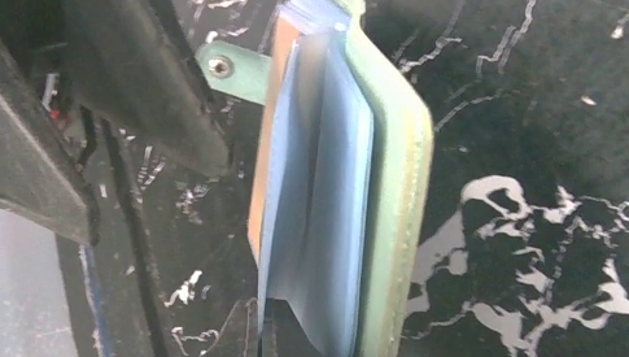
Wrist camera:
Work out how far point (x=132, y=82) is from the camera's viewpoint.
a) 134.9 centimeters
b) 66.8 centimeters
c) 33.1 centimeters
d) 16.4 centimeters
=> d)
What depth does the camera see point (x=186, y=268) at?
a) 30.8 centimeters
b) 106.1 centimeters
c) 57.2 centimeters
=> a)
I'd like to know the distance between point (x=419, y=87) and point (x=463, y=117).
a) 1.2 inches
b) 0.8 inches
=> b)
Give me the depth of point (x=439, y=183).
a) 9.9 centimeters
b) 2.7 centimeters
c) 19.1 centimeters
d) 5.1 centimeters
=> c)
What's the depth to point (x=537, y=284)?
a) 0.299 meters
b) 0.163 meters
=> b)
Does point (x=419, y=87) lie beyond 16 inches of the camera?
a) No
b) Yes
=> a)
